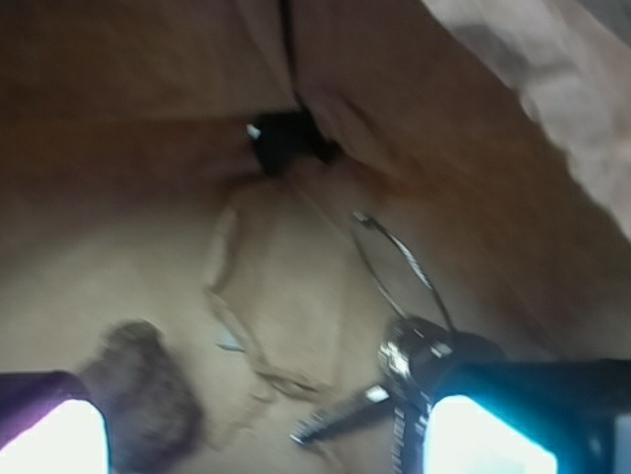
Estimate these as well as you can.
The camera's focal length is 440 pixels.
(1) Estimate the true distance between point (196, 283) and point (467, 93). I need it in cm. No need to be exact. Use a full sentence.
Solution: A string stretched from point (196, 283) to point (467, 93) would measure 10 cm.
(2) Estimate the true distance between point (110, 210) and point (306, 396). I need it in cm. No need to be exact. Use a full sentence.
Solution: A string stretched from point (110, 210) to point (306, 396) would measure 9 cm.
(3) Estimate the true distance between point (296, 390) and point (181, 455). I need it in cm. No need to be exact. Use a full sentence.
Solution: A string stretched from point (296, 390) to point (181, 455) would measure 4 cm.
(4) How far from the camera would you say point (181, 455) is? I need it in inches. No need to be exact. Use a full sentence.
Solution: From where the picture was taken, point (181, 455) is about 5 in away.
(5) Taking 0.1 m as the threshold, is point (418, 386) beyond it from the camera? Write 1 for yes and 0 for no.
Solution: 1
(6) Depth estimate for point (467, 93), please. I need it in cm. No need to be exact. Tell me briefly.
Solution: Point (467, 93) has a depth from the camera of 10 cm.
